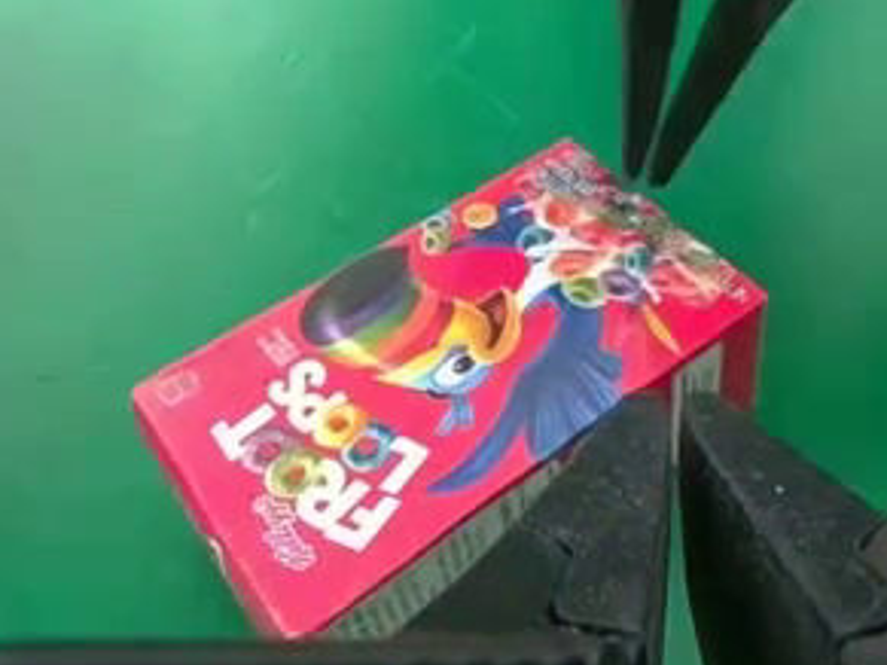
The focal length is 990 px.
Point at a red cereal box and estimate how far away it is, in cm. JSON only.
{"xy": [361, 431], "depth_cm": 19.6}
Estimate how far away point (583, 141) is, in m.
0.325
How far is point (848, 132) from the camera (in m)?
0.325
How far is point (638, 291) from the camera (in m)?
0.219
